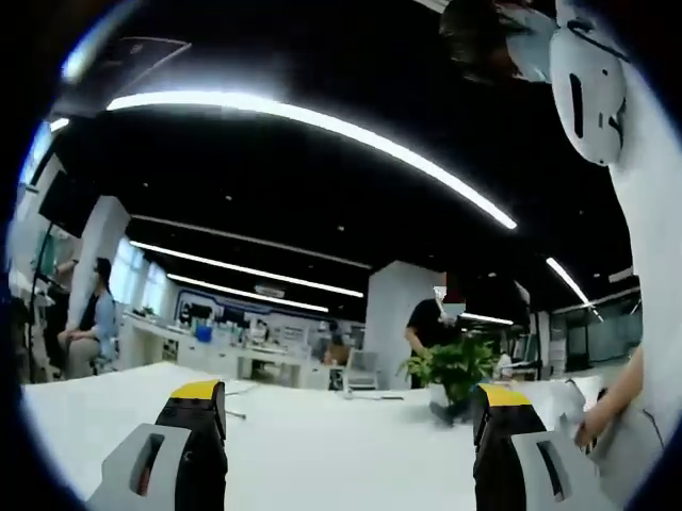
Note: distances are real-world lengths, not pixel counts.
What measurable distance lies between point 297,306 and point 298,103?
14.108 feet

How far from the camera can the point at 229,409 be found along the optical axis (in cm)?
52.4

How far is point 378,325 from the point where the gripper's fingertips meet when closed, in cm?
354.8

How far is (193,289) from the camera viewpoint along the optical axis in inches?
169.76

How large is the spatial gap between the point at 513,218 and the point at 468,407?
236.1cm

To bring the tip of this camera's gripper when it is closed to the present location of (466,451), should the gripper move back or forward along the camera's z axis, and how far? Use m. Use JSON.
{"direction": "forward", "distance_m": 0.234}

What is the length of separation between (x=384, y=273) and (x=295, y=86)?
10.285 ft

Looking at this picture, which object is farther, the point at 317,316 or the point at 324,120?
the point at 317,316

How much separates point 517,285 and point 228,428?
6.234ft

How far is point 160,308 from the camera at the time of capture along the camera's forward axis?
3.517m

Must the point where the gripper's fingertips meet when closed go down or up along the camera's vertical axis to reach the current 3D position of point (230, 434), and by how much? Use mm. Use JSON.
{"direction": "down", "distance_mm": 311}

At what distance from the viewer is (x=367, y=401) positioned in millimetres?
937

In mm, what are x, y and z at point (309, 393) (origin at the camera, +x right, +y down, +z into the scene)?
(-215, 576, 987)

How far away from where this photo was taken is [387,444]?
452 mm

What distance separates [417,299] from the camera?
3.465m

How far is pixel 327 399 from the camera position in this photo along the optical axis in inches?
36.06

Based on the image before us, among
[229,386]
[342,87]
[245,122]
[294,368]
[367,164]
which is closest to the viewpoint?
[229,386]

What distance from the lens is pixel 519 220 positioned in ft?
7.322

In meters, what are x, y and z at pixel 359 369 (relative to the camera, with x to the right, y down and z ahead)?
(0.078, 1.186, 2.676)

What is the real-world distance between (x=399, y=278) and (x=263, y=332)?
10.173 ft

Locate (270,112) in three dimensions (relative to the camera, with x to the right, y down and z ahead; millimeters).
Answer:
(-615, -1208, 1256)

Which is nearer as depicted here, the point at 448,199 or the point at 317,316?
the point at 448,199

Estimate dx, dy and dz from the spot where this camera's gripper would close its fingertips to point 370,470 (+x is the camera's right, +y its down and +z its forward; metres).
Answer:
(0.035, 0.328, 0.193)

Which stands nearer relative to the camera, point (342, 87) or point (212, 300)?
point (342, 87)

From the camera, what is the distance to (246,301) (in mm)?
4694

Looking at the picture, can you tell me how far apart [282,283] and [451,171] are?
14.036 ft

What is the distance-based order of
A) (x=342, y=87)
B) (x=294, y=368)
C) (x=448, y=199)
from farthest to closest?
(x=294, y=368) → (x=448, y=199) → (x=342, y=87)
